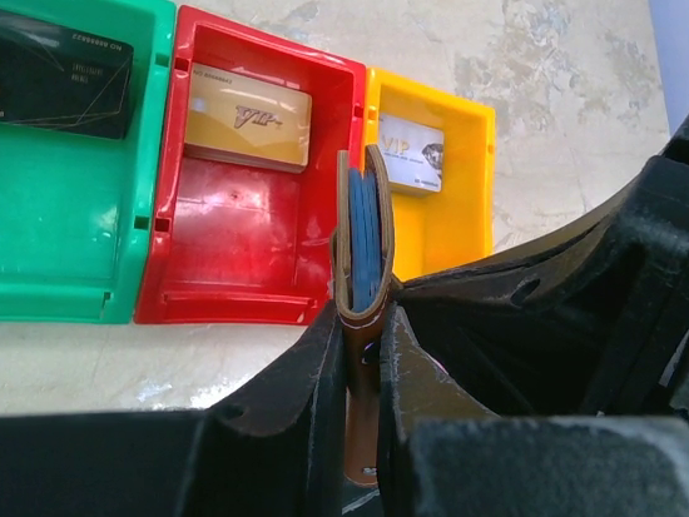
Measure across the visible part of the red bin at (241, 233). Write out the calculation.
Actual size: about 17.7 cm
Opposite edges: (235, 320), (275, 38)
Apparent size = sqrt((275 - 235)^2 + (320 - 38)^2) = 285 px
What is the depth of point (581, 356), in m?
0.11
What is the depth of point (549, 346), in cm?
12.2
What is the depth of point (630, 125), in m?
0.64
